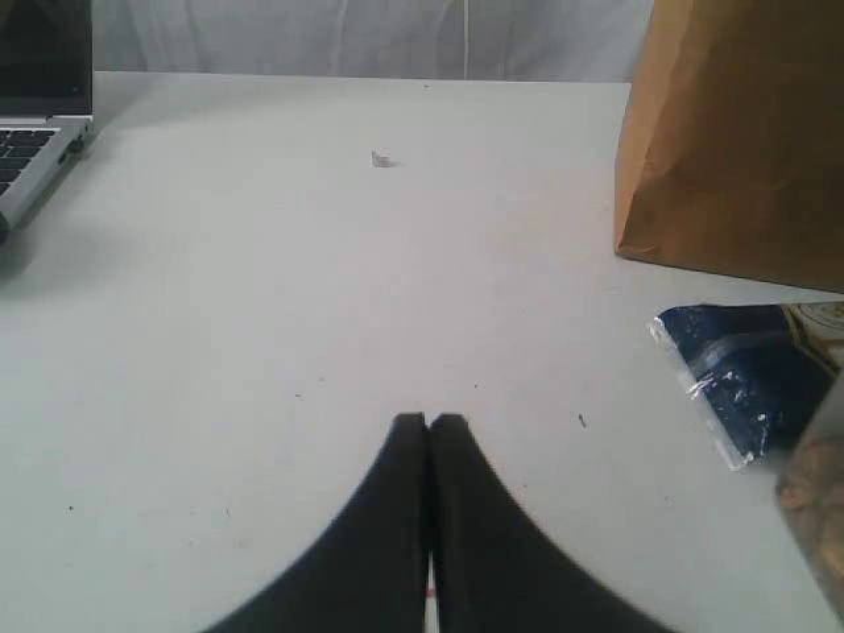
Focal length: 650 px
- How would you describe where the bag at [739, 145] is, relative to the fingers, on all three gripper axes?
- Right by 16.8 cm, up by 2.0 cm and forward by 25.2 cm
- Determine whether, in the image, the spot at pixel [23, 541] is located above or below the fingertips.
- Below
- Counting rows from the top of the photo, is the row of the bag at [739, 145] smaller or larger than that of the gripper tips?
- Smaller
